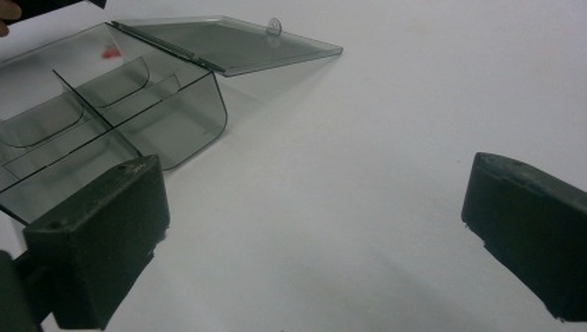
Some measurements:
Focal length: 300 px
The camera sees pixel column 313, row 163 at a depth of 175 mm.
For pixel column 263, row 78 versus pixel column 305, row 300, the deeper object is pixel column 263, row 78.
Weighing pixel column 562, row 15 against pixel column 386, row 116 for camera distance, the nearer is pixel column 386, row 116.
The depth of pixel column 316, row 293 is 124 mm.
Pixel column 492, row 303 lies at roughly 112 mm from the camera.
